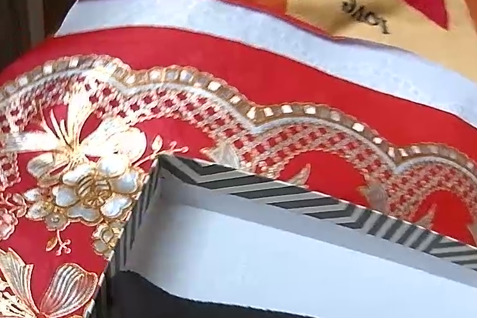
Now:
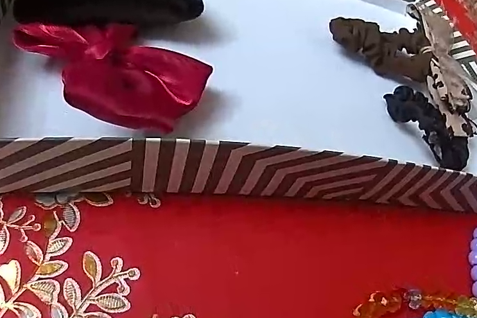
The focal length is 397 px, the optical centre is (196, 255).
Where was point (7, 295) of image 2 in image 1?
out of view
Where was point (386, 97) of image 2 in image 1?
out of view
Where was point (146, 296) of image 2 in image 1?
out of view
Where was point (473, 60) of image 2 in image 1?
out of view
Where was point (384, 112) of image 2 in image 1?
out of view
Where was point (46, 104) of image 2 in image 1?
out of view
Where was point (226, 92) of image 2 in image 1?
out of view
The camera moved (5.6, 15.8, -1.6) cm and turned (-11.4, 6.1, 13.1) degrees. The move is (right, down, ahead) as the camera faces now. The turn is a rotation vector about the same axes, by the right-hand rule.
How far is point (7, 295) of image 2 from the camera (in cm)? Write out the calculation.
Same point in image 1: out of view, so can't triangulate
Estimated depth: about 13.9 cm
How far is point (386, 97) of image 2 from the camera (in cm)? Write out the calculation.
Same point in image 1: out of view, so can't triangulate
Estimated depth: about 20.9 cm
